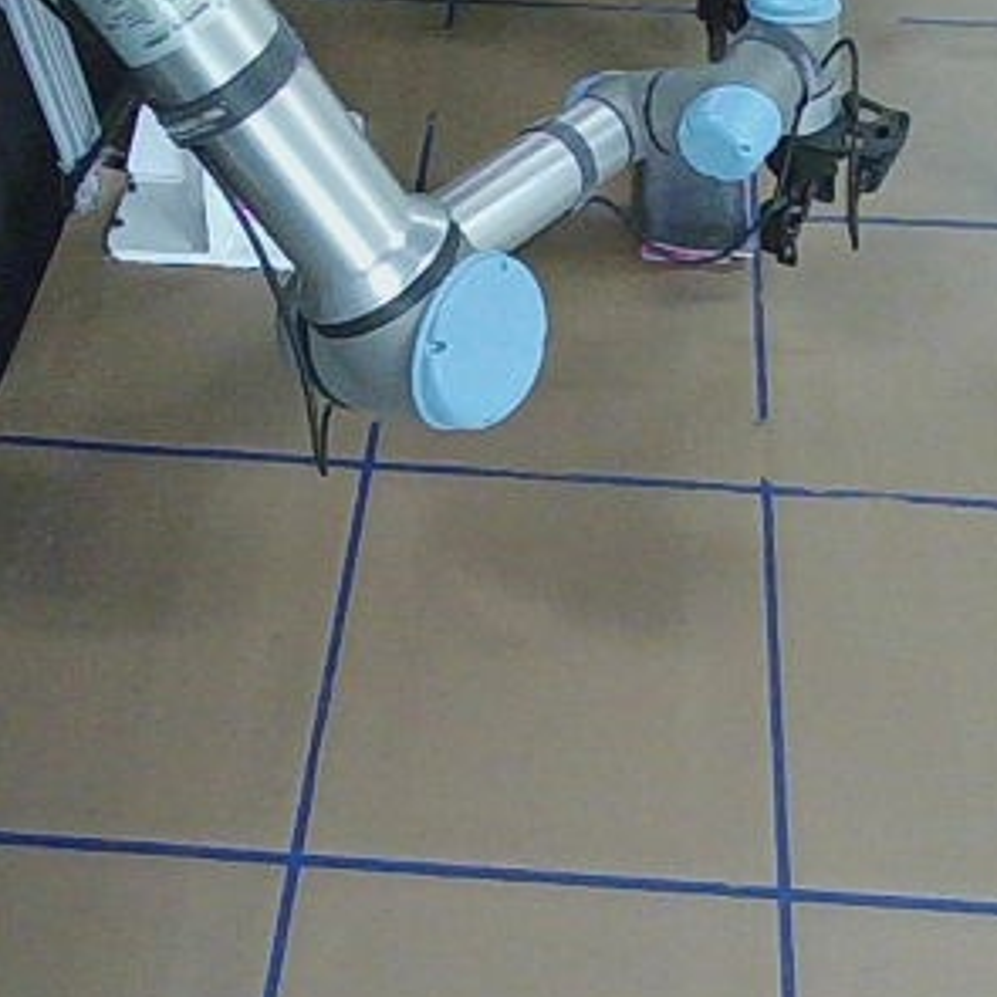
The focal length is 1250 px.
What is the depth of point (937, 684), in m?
1.115
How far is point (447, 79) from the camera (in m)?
1.618
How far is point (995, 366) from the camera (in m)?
1.339
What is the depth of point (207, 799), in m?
1.055
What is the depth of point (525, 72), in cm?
162.5
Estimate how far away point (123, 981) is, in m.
0.969
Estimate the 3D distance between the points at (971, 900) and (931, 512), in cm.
38.5
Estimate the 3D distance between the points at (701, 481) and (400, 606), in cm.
32.5
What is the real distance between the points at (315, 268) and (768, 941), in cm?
62.5
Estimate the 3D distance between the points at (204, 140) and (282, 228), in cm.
6.8
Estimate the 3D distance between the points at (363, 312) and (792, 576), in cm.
57.7
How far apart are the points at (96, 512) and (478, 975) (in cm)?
58.6
